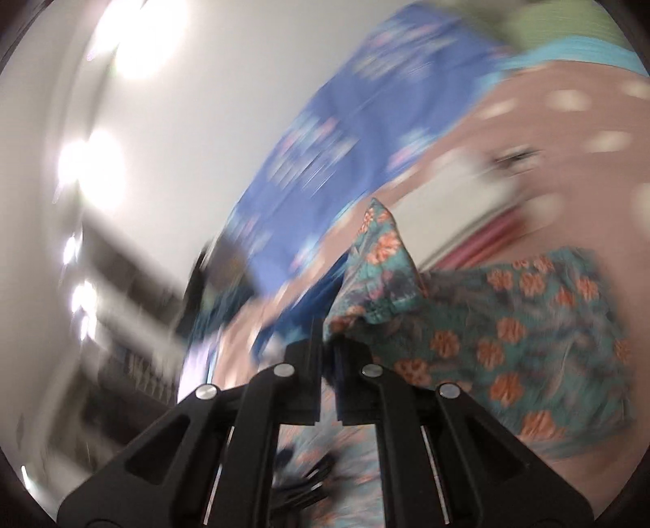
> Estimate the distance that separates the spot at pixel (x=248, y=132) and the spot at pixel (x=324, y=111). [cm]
approx 44.0 cm
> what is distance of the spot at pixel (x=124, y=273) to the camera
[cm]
317.0 cm from the camera.
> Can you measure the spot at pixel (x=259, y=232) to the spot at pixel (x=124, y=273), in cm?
Straight line: 363.4 cm.
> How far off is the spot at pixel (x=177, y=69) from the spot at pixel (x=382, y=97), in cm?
It's about 114.1 cm.
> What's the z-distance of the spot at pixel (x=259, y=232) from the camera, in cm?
I'd estimate 118.7 cm.
